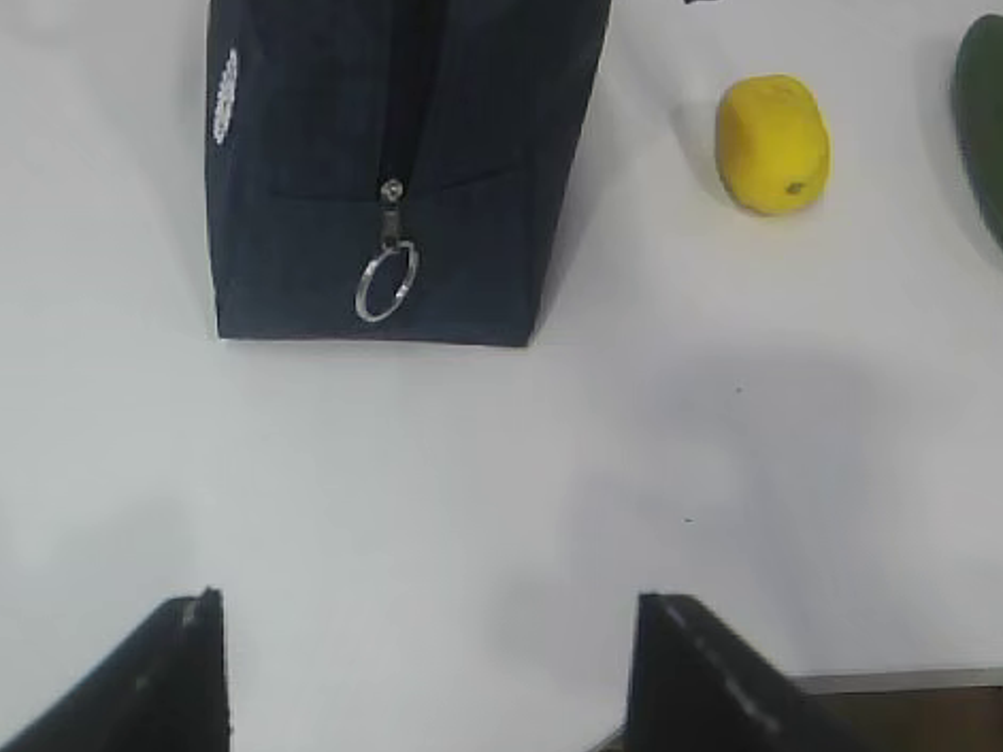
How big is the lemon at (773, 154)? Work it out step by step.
Physical size ≈ 6.7 cm
Opposite edges: (773, 75), (773, 214)
Apparent size = 214 - 75 = 139 px
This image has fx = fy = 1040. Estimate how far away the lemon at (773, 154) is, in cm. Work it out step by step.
Distance from the camera = focal length · physical size / apparent size = 1040 · 6.7 / 139 = 50.1 cm
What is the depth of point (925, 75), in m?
0.547
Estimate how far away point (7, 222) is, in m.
0.457
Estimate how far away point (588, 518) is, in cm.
39.0
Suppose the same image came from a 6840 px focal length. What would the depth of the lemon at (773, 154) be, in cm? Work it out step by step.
Distance from the camera = focal length · physical size / apparent size = 6840 · 6.7 / 139 = 329.7 cm
